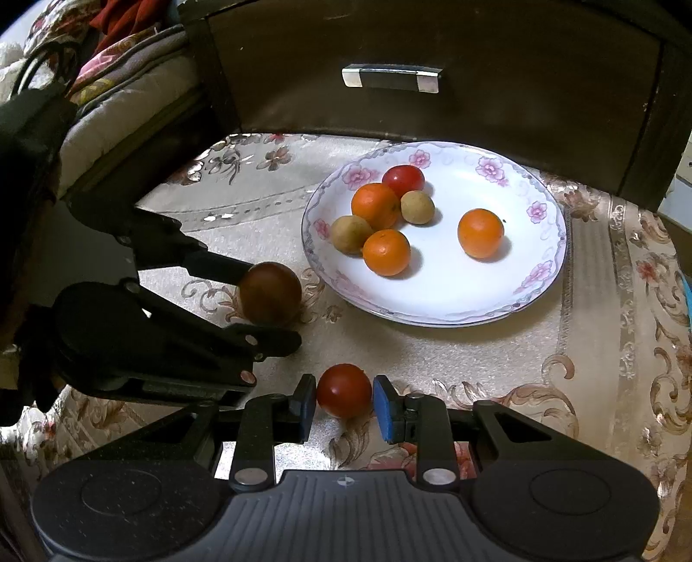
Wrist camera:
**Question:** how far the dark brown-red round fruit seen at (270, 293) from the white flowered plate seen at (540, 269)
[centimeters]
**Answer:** Roughly 16 cm.

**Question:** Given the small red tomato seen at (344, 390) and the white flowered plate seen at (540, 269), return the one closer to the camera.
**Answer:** The small red tomato, by the look of it.

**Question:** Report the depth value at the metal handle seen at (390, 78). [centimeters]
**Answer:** Somewhere near 22 cm.

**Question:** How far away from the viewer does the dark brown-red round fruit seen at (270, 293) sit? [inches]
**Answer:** 7 in or so.

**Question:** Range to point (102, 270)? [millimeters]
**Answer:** Estimated at 104 mm.

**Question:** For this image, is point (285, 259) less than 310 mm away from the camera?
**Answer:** yes

